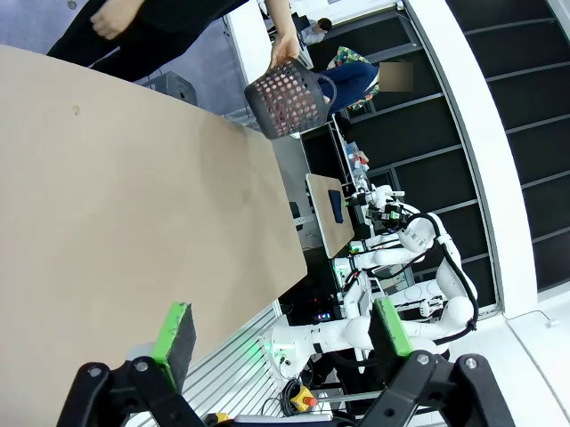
Question: What's the straight distance from the spot at pixel (527, 137) over to the spot at pixel (427, 57) (m)? Answer in JSON.
Answer: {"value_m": 1.85}

Question: How far into the scene is the spot at pixel (527, 137), counting from the camera (m)? Answer in JSON.
Answer: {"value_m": 3.48}

Question: Which is nearer in depth, the spot at pixel (190, 138) or the spot at pixel (138, 239)? Answer in JSON.
Answer: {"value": "spot at pixel (138, 239)"}

Question: how far is the spot at pixel (510, 291) from the spot at pixel (190, 138) in real life
(in m) Answer in JSON.
Answer: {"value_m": 4.82}

Question: What's the depth to the spot at pixel (509, 256) (m)? Answer in JSON.
Answer: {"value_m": 3.78}

Question: What is the Euclidean distance between the spot at pixel (138, 239) and the spot at pixel (509, 256) (m)? Answer in JSON.
Answer: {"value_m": 4.77}

Question: From where this photo was taken, how far away is the spot at pixel (510, 291) (m)? Answer in JSON.
Answer: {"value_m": 3.81}

Question: Tell me if the spot at pixel (427, 57) is nearer to the camera than 2 m. Answer in JSON.
Answer: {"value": false}

